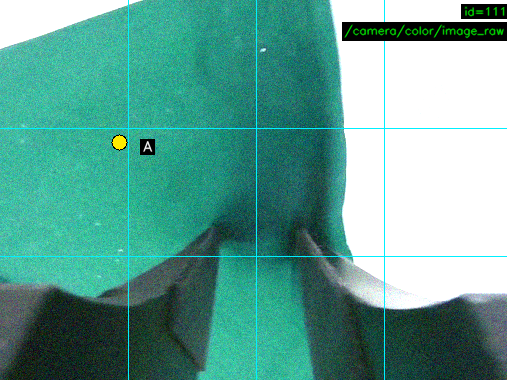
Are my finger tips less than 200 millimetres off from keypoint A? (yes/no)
Yes.
